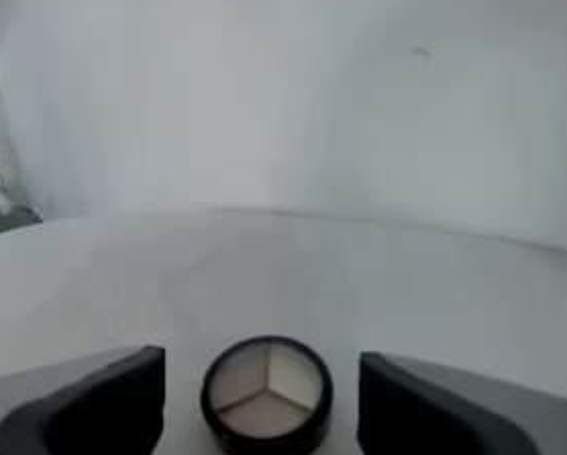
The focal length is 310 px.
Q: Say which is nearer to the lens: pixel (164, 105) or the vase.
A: There isn't a vase in this view.
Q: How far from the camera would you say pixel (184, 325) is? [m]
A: about 0.166 meters
